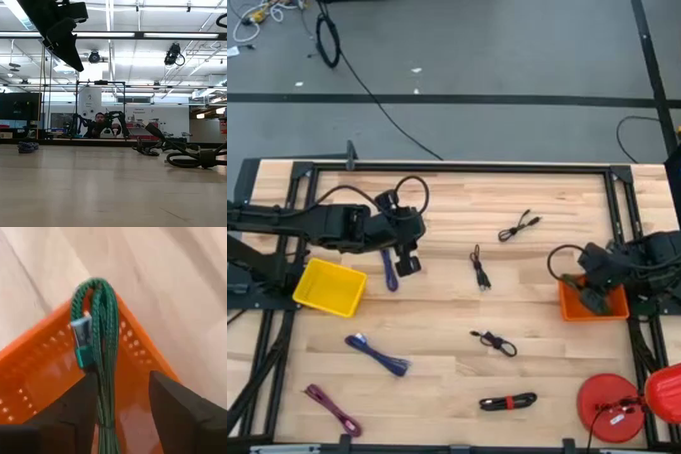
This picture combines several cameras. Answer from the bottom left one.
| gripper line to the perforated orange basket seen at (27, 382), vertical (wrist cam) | Down: 40 mm. |
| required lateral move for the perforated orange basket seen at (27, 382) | Left. |
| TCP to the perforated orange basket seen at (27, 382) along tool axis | 63 mm. |
